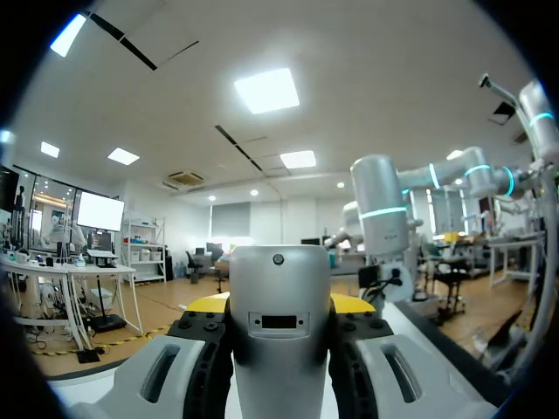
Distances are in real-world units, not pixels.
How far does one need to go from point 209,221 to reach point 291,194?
2942 millimetres

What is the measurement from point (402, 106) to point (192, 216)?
5.995 m

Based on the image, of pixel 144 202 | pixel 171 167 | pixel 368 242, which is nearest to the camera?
pixel 368 242

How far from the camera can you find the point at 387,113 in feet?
6.461

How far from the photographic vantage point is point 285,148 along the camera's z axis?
307.4 cm

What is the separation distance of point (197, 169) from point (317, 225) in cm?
347.3

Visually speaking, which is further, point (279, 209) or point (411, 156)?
point (279, 209)

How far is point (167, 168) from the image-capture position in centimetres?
330.1

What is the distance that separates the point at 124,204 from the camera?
10.903 feet

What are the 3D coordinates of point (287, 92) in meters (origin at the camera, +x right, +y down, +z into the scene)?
(0.043, -1.347, 1.688)

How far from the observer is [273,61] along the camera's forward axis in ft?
4.357

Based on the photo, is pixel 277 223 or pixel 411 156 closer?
pixel 411 156

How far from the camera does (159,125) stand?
1.973 m

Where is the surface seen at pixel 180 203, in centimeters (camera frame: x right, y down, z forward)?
(-317.6, -37.1, 506.0)

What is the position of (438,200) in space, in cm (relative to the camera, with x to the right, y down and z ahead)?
(420.1, -42.5, 374.2)

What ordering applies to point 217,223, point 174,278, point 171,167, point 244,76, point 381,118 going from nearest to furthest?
point 244,76
point 381,118
point 171,167
point 174,278
point 217,223

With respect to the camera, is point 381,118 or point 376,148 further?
point 376,148

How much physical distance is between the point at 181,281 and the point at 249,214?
9.252ft

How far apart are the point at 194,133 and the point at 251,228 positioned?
11.297ft

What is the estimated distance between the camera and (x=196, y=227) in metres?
5.556

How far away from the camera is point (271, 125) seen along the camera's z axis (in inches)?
94.83

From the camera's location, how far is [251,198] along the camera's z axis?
5439mm

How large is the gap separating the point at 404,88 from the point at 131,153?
14.402 feet
